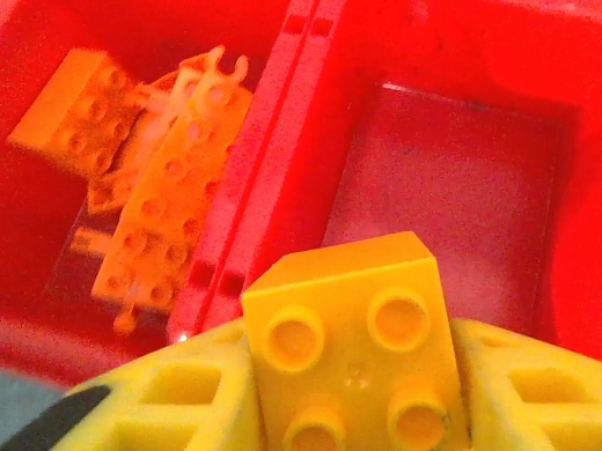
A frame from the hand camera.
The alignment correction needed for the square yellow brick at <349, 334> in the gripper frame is 3 millimeters left and 18 millimeters up.
